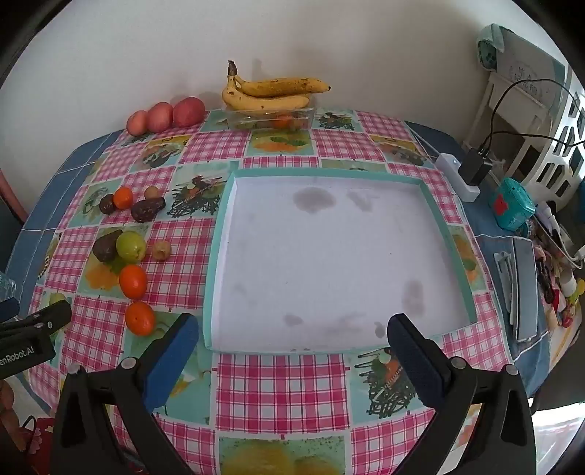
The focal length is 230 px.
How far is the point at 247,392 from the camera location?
17.4 centimetres

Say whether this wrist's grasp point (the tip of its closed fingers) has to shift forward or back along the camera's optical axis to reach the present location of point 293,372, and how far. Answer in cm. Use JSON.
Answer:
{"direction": "forward", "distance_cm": 5.8}

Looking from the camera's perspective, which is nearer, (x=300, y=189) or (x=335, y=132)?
(x=300, y=189)

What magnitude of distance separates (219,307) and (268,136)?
0.32 m

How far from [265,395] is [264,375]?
0.81 inches

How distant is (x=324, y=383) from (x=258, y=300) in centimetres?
10.6

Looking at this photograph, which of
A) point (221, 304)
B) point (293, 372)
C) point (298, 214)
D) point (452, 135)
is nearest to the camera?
point (293, 372)

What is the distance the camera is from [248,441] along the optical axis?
14.4 centimetres

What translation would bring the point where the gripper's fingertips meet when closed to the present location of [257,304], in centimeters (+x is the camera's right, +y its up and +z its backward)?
(-3.5, -1.7, -9.1)

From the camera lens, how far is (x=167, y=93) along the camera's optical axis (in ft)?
1.36

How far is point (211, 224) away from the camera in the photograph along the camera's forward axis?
0.902 ft

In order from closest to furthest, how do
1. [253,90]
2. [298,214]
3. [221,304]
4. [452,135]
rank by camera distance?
[221,304]
[298,214]
[253,90]
[452,135]

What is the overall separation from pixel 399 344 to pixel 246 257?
196mm

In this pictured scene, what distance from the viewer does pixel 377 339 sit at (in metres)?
0.20

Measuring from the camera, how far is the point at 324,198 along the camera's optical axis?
11.77 inches

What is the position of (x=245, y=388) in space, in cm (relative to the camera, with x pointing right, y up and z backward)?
(-4.3, -12.6, -17.6)

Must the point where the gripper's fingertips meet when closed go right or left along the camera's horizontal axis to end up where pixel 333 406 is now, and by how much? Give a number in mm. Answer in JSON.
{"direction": "right", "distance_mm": 38}

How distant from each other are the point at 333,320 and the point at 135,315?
20.2 cm

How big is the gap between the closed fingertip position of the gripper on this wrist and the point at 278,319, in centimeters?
9.1

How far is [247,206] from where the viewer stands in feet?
0.94

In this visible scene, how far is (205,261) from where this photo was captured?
248 mm

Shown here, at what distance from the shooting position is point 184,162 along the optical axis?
0.34 metres

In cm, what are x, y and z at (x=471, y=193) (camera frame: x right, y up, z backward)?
(33.6, 10.7, -31.1)

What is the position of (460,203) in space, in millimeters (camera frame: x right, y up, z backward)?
(301, 85, -312)

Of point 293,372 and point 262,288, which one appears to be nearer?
point 293,372

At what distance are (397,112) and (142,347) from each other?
0.71m

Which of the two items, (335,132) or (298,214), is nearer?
(298,214)
